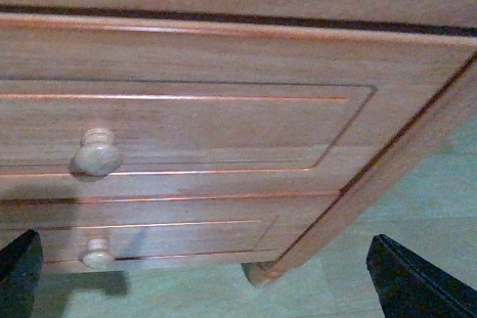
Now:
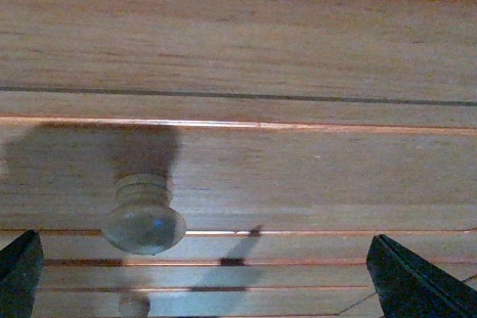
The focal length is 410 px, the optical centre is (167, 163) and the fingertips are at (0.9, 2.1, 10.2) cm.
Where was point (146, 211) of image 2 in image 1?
[97, 150]
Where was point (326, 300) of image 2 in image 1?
[237, 234]
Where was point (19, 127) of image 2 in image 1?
[29, 100]
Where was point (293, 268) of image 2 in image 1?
[203, 202]
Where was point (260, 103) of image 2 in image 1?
[156, 85]
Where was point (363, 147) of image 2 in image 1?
[218, 109]
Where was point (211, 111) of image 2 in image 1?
[131, 89]
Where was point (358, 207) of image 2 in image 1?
[229, 150]
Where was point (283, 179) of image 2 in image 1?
[178, 130]
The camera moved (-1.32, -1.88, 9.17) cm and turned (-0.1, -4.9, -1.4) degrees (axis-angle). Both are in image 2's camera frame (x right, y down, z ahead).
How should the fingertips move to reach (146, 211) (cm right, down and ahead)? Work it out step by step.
Match in image 1: (97, 150)
Lens distortion: small
Without the rotation = (97, 150) rotated by (0.1, 4.9, 1.4) degrees = (133, 148)
Parallax in y = 148 - 211 = -63 px
Pixels from centre = 148 - 163 = -15 px
Depth = (focal length · move down - pixels from centre · move ahead) / parallax = (410 · (-1.88) - (-15) · 9.17) / (-63) = (-770.8 - (-137.55)) / (-63) = -633.25 / (-63) = 10.1 cm
Right of the camera = (x - centre x) · depth / focal length = (146 - 167) · 10.1 / 410 = -0.5 cm
Down from the camera = (y - centre y) · depth / focal length = (211 - 163) · 10.1 / 410 = 1.2 cm
From the fingertips = (right, down, depth) - fingertips = (-0.5, 1.2, 10.1) - (0.9, 2.1, 10.2) = (-1.4, -0.9, -0.1) cm
Would the fingertips close on that exact spot? yes
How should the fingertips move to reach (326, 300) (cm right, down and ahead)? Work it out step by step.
Match in image 1: (237, 234)
Lens distortion: small
Without the rotation = (237, 234) rotated by (0.1, 4.9, 1.4) degrees = (272, 237)
Parallax in y = 237 - 300 = -63 px
Pixels from centre = 237 - 163 = 74 px
Depth = (focal length · move down - pixels from centre · move ahead) / parallax = (410 · (-1.88) - 74 · 9.17) / (-63) = (-770.8 - 678.58) / (-63) = -1449.38 / (-63) = 23.0 cm
Right of the camera = (x - centre x) · depth / focal length = (326 - 167) · 23.0 / 410 = 8.9 cm
Down from the camera = (y - centre y) · depth / focal length = (300 - 163) · 23.0 / 410 = 7.7 cm
From the fingertips = (right, down, depth) - fingertips = (8.9, 7.7, 23.0) - (0.9, 2.1, 10.2) = (8.0, 5.6, 12.8) cm
Would the fingertips close on that exact spot? no
